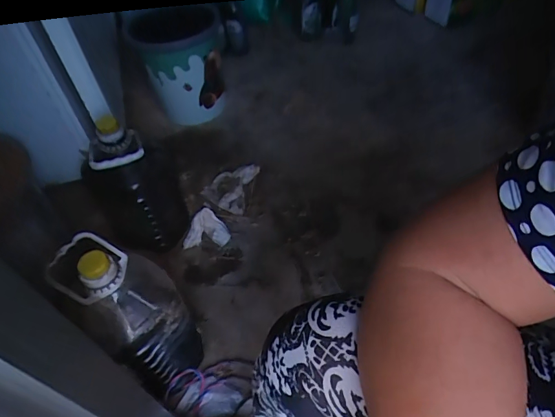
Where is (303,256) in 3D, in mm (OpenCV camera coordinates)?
(57, 104, 887)

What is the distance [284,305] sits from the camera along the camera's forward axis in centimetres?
82.2

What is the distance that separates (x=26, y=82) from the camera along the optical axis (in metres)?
0.716

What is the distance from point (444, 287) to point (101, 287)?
0.446 metres

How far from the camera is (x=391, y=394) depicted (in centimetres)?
23.3

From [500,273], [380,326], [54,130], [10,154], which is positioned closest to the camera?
[500,273]

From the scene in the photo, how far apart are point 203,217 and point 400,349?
0.725 meters

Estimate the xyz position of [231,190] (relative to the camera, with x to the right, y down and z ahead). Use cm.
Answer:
(-11.3, -4.5, 99.6)

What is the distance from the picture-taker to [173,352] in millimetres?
636

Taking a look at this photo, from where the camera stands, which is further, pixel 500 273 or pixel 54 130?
pixel 54 130

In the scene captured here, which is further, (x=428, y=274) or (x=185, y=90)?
(x=185, y=90)

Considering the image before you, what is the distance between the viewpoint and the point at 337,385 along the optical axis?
0.273 meters

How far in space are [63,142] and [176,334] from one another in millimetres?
470

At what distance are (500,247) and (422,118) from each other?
0.913 metres

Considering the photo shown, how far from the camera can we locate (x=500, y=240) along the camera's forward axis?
232 millimetres

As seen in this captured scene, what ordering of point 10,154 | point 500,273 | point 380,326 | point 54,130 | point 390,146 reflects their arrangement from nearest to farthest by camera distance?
point 500,273
point 380,326
point 10,154
point 54,130
point 390,146

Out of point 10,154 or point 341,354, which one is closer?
point 341,354

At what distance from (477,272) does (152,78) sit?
104.2 centimetres

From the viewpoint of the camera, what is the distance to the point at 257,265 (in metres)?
0.876

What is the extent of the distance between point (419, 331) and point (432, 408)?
4.1 centimetres

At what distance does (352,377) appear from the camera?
272 mm

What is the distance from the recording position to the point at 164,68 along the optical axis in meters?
1.067

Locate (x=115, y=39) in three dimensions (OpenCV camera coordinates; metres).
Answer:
(-0.423, -0.440, 1.060)
